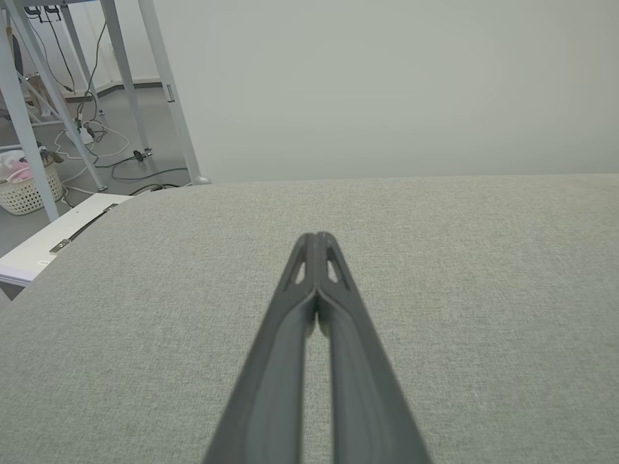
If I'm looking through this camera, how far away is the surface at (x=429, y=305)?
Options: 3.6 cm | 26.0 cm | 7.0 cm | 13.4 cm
26.0 cm
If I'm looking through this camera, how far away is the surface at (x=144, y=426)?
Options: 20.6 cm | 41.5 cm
20.6 cm
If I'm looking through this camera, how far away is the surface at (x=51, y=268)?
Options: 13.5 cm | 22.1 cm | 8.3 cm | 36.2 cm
36.2 cm
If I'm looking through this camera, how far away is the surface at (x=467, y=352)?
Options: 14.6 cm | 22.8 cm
22.8 cm
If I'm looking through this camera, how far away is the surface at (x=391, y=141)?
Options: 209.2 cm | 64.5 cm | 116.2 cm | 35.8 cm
64.5 cm
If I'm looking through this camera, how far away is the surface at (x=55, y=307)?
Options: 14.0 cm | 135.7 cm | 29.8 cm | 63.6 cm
29.8 cm
